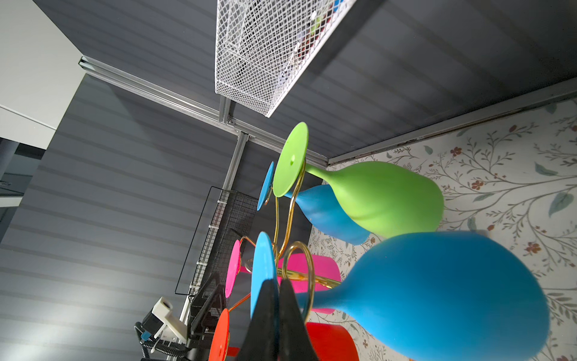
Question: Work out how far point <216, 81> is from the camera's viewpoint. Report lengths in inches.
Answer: Around 12.5 inches.

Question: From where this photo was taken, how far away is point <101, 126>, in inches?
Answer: Around 27.0 inches.

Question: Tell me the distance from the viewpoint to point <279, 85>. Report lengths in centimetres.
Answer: Around 30.9 centimetres.

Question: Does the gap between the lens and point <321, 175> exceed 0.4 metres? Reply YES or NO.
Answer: NO.

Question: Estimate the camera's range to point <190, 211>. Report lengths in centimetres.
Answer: Around 74.7 centimetres.

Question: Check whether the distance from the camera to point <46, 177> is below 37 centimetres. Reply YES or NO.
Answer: NO.

